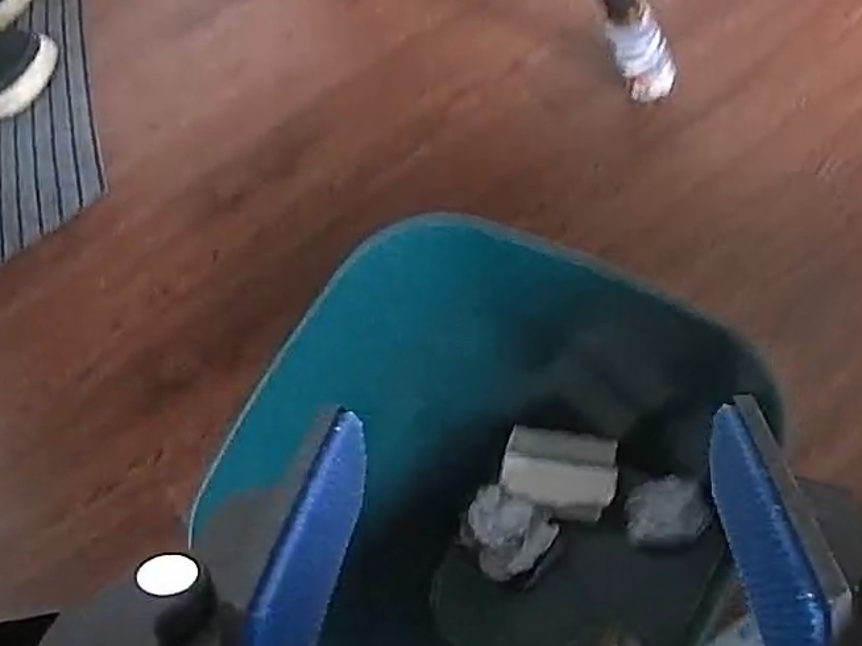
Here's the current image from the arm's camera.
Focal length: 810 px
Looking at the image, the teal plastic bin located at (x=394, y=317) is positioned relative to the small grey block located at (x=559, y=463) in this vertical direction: up.
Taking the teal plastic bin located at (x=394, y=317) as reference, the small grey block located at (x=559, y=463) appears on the right side in the photo.
